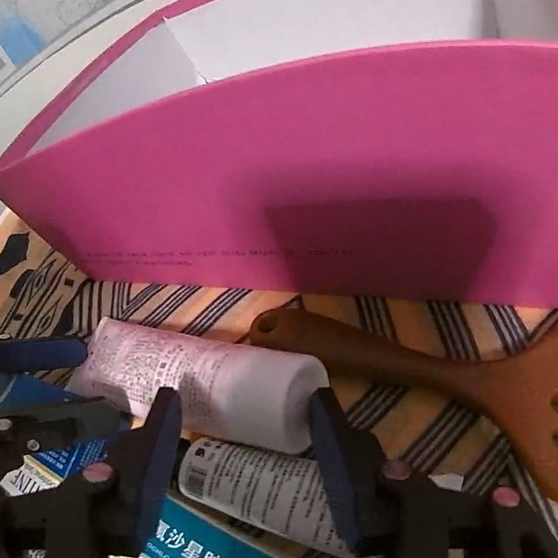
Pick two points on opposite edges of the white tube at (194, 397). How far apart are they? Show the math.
Physical span ≈ 3.4 cm
Edges: (187, 430), (208, 340)
Span in the image = √((208 - 187)² + (430 - 340)²) = 92 px
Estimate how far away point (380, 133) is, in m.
0.09
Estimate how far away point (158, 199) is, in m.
0.14
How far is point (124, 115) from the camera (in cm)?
10.9
